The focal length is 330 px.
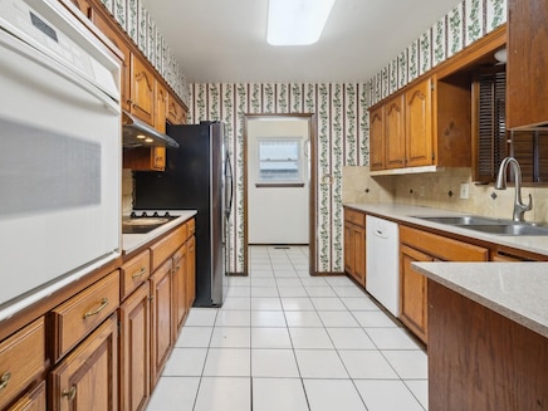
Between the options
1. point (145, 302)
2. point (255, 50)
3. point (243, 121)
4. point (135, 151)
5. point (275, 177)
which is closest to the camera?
point (145, 302)

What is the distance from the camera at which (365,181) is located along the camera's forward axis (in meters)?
4.16

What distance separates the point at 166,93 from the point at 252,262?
2.78 m

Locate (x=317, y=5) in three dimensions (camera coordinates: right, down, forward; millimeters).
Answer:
(271, -1296, 2091)

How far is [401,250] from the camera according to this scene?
2580 millimetres

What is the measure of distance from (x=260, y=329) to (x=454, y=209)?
1.91 m

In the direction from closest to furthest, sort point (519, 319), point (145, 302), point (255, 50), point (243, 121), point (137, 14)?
point (519, 319)
point (145, 302)
point (137, 14)
point (255, 50)
point (243, 121)

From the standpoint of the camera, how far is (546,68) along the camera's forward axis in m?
0.70

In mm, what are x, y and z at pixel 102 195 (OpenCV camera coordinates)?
(-514, -32, 948)

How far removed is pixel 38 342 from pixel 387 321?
8.56ft

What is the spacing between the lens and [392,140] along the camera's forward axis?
134 inches

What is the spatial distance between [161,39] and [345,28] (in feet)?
4.86

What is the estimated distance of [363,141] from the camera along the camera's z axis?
163 inches

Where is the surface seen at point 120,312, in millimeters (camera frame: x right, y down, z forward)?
(-564, 383, 1190)

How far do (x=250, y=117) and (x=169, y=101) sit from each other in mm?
1375

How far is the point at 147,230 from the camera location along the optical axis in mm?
1883

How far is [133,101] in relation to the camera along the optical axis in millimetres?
1857

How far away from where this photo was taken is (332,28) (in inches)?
100

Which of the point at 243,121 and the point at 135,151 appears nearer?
the point at 135,151

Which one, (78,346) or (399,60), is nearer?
(78,346)

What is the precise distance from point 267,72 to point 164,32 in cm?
129

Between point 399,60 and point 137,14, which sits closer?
point 137,14

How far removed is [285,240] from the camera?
19.5 feet
